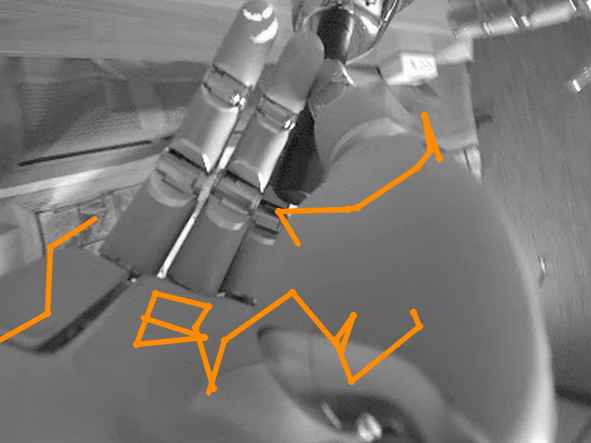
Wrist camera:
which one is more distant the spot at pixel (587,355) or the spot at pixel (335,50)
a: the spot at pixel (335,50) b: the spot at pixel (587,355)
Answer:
b
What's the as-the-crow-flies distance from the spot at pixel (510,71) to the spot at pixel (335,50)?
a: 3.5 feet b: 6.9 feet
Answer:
b
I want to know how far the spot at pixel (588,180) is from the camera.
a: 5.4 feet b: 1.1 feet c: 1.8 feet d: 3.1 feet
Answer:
a
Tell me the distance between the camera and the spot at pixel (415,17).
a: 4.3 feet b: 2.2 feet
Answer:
b
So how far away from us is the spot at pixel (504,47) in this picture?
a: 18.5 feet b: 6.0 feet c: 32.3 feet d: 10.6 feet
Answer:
b
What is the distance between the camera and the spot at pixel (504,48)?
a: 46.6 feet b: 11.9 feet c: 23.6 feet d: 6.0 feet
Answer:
d
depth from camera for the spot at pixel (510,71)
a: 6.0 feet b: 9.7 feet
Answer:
a
